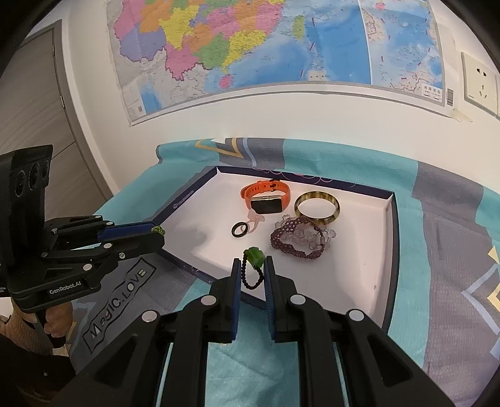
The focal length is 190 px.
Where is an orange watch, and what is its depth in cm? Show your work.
Pixel: (269, 204)
Opposite edges: (244, 199), (290, 194)
Span in the image = √((290 − 244)² + (199 − 194)²) = 46 px
Actual span ≈ 6.3 cm
Distance from the camera = focal length × actual span / span in the image = 190 × 6.3 / 46 = 26.0 cm
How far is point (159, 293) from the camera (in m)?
0.194
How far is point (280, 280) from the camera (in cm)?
9.6
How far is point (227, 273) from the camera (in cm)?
20.0
